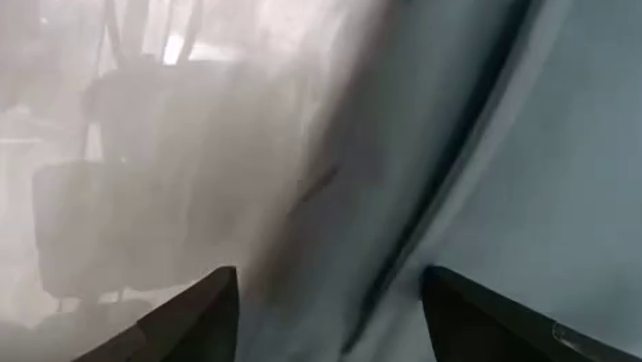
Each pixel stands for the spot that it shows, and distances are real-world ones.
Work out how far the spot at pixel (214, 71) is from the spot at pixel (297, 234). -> Just about 4.7 cm.
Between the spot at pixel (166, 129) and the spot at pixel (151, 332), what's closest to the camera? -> I'd say the spot at pixel (151, 332).
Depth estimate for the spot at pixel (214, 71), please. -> 11.3 cm.
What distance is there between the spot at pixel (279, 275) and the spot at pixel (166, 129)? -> About 4.9 cm.
